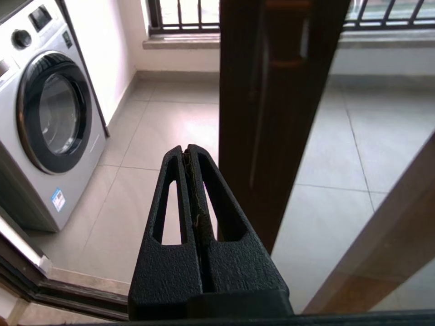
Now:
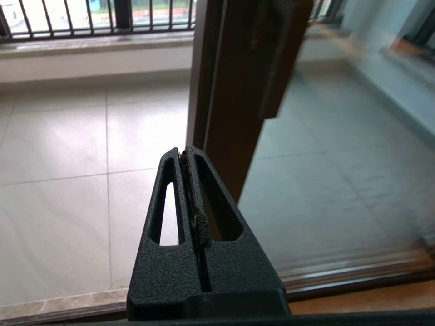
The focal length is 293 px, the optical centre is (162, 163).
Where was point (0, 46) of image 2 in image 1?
[151, 37]
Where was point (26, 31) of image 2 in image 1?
[176, 23]
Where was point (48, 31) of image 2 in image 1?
[197, 24]
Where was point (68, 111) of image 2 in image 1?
[201, 106]
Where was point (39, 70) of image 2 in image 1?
[180, 61]
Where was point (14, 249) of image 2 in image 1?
[134, 231]
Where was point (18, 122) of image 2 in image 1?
[154, 110]
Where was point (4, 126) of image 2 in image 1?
[141, 112]
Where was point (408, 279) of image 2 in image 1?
out of view
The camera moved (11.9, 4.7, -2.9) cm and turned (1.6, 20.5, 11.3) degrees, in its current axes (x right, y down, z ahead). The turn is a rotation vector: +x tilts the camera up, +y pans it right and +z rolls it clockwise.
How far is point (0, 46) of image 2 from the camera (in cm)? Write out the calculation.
Match in image 1: (151, 37)
Lens distortion: small
Without the rotation = (151, 37) rotated by (-1.6, -20.5, -11.3) degrees = (14, 51)
Shift in x = 14 - 0 = 14 px
Pixels from centre = 14 - 162 = -148 px
Depth = (focal length × move right - pixels from centre × move ahead) / shift = (293 × 11.9 - (-148) × (-2.9)) / 14 = (3486.7 - 429.2) / 14 = 3057.5 / 14 = 218.4 cm
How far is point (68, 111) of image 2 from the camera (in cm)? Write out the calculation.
Match in image 1: (201, 106)
Lens distortion: small
Without the rotation = (201, 106) rotated by (-1.6, -20.5, -11.3) degrees = (84, 117)
Shift in x = 84 - 68 = 16 px
Pixels from centre = 84 - 162 = -78 px
Depth = (focal length × move right - pixels from centre × move ahead) / shift = (293 × 11.9 - (-78) × (-2.9)) / 16 = (3486.7 - 226.2) / 16 = 3260.5 / 16 = 203.8 cm
